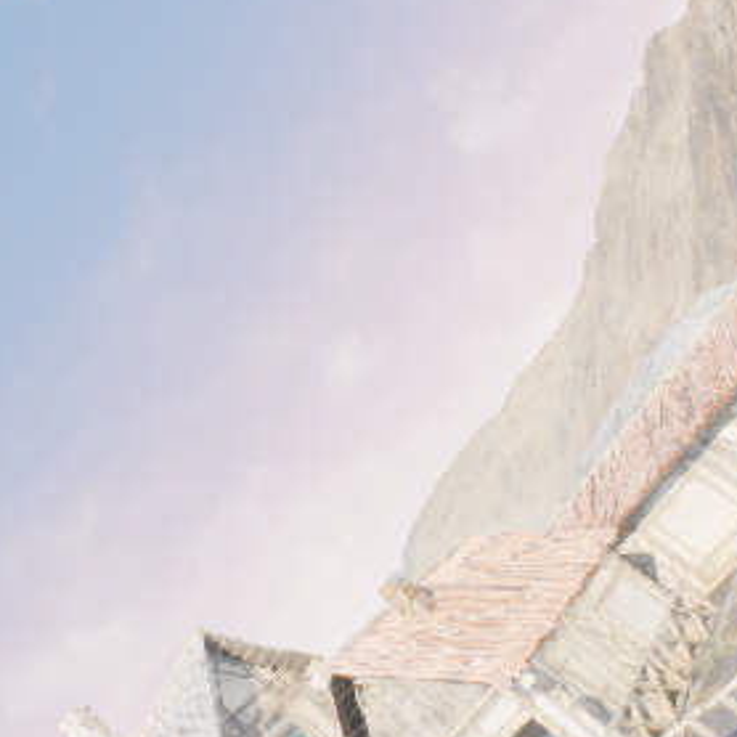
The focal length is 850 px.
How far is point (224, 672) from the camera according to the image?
76.7 feet

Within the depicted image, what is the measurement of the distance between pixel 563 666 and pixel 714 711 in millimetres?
2733

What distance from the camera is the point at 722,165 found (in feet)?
251

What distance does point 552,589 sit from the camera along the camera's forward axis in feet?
63.1

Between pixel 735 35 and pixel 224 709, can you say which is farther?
pixel 735 35

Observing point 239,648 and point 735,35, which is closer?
point 239,648

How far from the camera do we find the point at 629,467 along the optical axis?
2513cm

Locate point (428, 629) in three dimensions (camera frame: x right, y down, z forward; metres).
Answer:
(1.24, 5.92, 18.60)

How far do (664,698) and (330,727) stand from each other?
10.2m

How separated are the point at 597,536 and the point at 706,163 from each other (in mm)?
66491

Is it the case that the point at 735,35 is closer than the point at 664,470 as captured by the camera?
No

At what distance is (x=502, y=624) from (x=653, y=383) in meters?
22.5

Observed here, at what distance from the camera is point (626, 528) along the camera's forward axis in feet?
80.9

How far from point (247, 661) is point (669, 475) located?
12.9 metres

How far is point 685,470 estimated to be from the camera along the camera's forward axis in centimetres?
2363

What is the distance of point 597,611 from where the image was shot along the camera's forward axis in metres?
19.0

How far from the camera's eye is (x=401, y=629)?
18.9 metres

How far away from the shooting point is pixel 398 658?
1748cm

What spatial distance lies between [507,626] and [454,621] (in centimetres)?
130

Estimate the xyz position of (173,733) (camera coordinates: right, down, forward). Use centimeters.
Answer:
(-579, 1081, 2333)

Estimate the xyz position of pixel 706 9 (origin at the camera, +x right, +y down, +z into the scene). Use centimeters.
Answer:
(2628, -2794, 7619)
